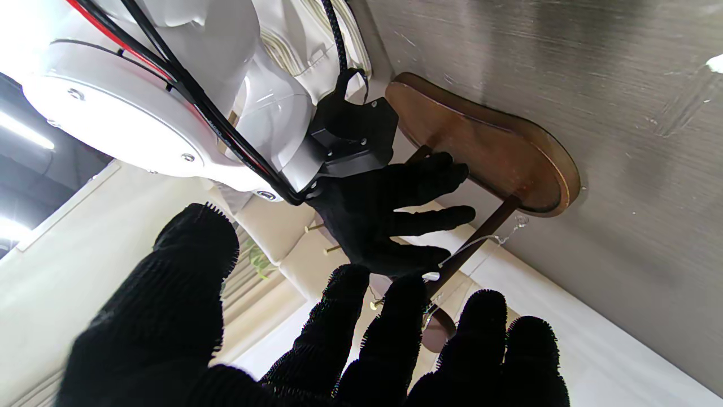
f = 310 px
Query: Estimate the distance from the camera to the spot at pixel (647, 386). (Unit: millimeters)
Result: 373
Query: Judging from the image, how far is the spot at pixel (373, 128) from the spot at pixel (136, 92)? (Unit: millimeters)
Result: 111
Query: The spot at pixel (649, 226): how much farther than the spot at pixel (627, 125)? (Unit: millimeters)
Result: 45
